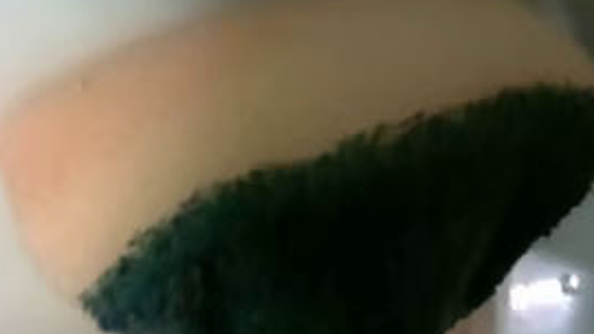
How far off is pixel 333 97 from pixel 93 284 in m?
0.033

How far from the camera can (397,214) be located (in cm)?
7.7

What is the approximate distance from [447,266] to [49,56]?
1.88 inches

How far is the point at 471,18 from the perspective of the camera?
0.272 feet

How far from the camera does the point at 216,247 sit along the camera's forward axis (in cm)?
7.7

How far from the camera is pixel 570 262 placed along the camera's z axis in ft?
0.347

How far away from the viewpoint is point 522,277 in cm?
10.6

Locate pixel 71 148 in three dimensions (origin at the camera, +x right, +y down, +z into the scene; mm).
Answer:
(-23, -2, 77)

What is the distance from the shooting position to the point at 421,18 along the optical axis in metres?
0.081

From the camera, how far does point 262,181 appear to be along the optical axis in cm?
7.6

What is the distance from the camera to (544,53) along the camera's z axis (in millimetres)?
86

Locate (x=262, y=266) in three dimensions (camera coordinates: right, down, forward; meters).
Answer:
(-0.003, 0.011, 0.077)

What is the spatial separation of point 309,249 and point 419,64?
0.024 metres

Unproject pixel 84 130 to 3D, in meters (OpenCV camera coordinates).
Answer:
(-0.022, -0.004, 0.077)

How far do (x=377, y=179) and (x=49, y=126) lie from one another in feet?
0.114

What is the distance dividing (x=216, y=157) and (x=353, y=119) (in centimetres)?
1.5

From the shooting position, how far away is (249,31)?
79 millimetres
